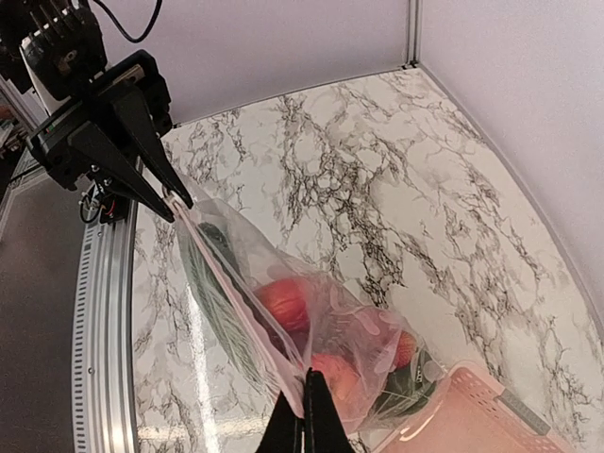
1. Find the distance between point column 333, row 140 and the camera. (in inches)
24.1 inches
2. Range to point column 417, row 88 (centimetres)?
67.0 centimetres
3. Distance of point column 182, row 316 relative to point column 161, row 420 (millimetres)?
162 millimetres
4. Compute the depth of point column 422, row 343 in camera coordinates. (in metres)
0.386 metres
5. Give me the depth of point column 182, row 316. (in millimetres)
462 millimetres
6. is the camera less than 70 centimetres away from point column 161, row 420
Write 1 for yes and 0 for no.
1
